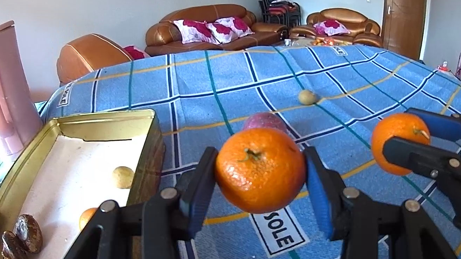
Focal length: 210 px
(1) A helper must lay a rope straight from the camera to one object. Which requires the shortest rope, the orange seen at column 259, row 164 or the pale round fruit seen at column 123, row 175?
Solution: the orange
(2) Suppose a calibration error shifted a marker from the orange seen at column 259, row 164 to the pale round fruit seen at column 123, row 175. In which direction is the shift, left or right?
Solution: left
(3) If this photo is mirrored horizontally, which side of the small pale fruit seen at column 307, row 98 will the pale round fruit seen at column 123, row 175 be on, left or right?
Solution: right
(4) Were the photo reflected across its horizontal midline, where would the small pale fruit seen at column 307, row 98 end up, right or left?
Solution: right
